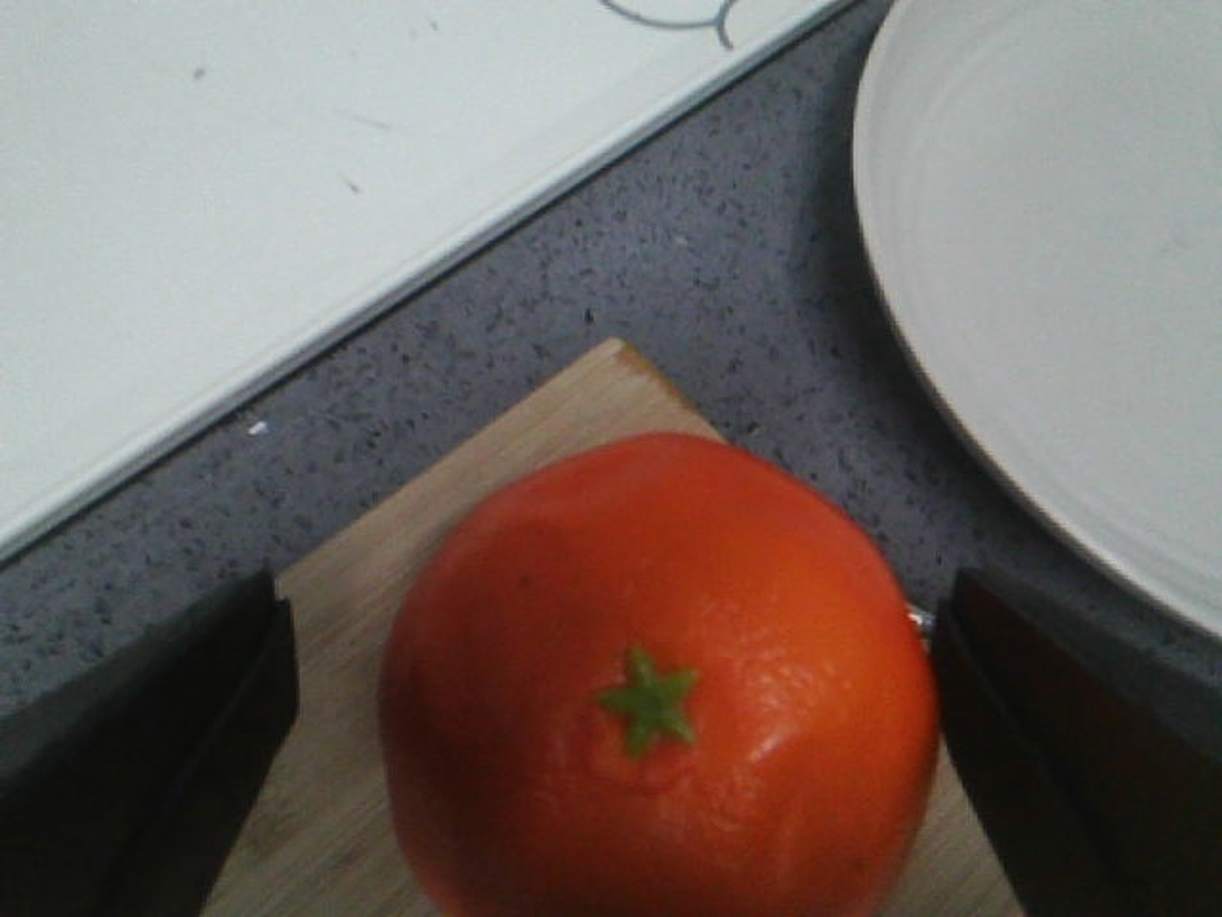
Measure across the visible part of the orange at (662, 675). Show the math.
True span ≈ 6.6 cm
Endpoints: (382, 675), (930, 675)
Span in pixels = 930 − 382 = 548 px
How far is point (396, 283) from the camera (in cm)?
18.3
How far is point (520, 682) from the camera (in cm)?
10.2
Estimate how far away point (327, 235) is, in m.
0.194
